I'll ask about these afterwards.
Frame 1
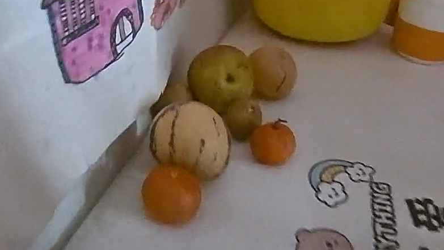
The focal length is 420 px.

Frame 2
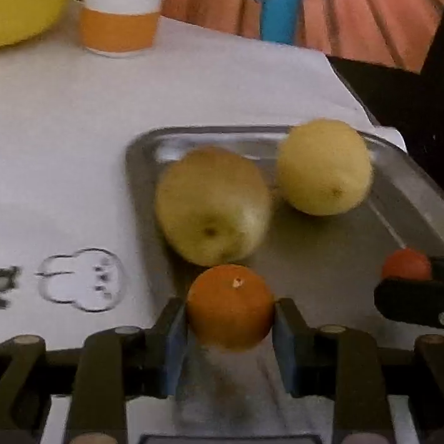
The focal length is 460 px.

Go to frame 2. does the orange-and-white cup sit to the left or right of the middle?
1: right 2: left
2
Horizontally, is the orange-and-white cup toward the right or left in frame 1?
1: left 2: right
2
